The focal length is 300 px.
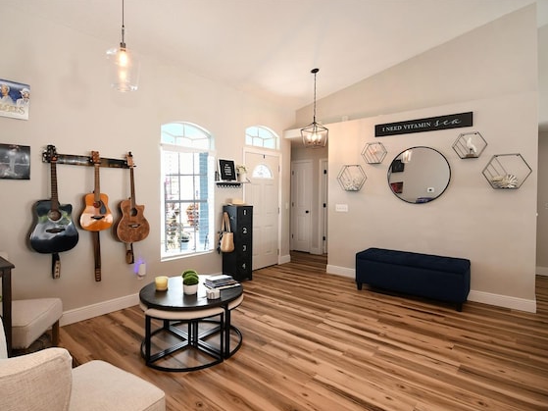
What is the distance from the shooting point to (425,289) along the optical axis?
3922mm

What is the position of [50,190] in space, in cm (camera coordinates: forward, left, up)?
(307, 230, 15)

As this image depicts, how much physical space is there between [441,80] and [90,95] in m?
4.76

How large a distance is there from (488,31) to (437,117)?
1.25 metres

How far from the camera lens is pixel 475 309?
3870mm

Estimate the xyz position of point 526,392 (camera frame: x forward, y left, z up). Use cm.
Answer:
(224, -182, -135)

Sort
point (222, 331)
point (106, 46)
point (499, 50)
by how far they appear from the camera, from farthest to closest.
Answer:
point (499, 50) > point (106, 46) > point (222, 331)

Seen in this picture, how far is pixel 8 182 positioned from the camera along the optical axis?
281cm

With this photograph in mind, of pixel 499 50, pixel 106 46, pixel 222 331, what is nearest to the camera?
pixel 222 331

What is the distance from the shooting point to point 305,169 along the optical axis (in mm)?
7394

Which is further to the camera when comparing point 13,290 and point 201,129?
point 201,129

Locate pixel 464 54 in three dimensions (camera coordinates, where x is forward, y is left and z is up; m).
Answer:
(4.39, -2.70, 2.15)

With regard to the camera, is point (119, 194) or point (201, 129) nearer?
point (119, 194)

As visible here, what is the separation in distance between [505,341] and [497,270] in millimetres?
1259

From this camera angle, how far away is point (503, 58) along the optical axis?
409cm

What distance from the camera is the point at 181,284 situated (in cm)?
298

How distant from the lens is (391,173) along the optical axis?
188 inches

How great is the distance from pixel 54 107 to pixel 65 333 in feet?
7.56

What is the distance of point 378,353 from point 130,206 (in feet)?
10.2

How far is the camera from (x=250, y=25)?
351 centimetres

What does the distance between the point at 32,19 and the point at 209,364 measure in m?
3.64

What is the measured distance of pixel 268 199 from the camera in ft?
19.1
